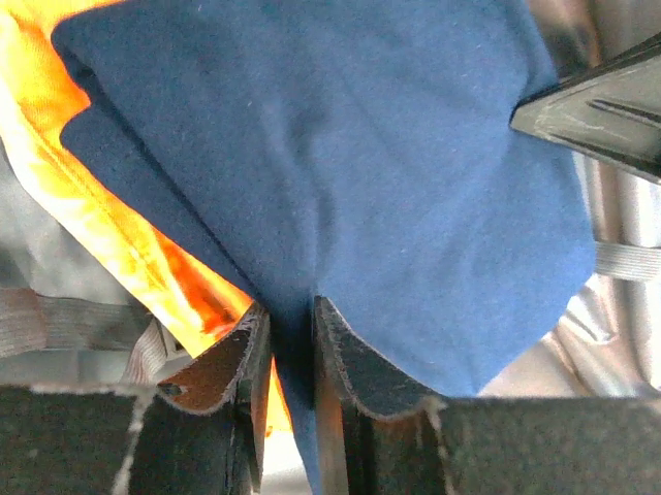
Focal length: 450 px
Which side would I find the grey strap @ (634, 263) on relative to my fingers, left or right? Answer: That's right.
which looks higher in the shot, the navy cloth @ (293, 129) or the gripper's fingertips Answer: The navy cloth @ (293, 129) is higher in the shot.
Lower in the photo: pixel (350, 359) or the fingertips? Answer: In the photo, pixel (350, 359) appears lower than the fingertips.
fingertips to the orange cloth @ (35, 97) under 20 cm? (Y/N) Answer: Y
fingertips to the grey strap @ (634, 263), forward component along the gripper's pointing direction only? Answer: Approximately 4 in.
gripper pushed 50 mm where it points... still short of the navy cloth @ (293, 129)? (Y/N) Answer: Y
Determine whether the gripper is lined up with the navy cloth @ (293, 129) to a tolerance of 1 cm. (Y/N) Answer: N
